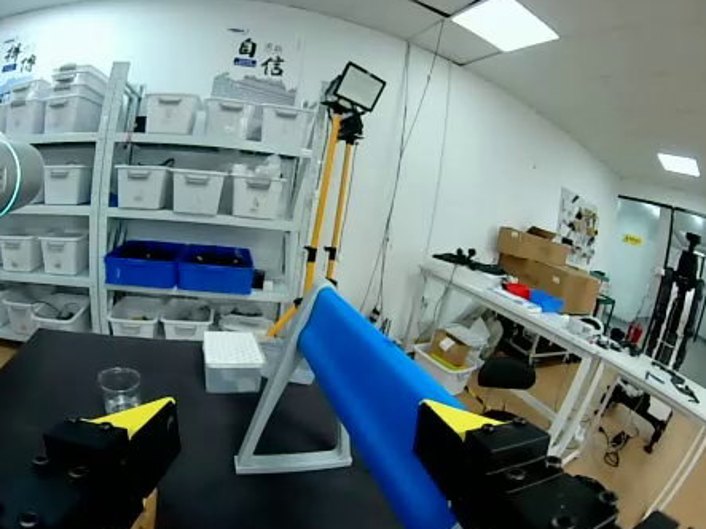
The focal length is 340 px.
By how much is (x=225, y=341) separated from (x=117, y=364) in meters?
0.234

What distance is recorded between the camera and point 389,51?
7.828 feet

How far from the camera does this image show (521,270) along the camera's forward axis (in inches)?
116.76

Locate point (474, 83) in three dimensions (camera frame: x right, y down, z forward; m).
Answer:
(1.226, -1.737, 2.769)

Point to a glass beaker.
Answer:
(118, 387)

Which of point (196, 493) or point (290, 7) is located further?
point (290, 7)

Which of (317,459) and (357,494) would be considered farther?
(317,459)

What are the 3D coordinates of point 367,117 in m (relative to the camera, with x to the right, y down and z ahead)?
(0.141, -1.139, 2.435)

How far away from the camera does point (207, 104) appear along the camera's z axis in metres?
1.549

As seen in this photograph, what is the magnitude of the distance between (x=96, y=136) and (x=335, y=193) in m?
1.649

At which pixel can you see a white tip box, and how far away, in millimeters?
(231, 360), 537 millimeters

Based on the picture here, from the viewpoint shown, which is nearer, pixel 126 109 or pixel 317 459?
pixel 317 459

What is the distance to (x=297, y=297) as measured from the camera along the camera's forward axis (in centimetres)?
195.0

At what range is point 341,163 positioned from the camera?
7.867 feet

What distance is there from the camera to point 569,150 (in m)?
3.525

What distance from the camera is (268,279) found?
2179mm

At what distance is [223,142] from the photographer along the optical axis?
160.7 centimetres

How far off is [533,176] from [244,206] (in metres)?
3.135

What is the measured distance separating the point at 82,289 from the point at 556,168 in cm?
483.8
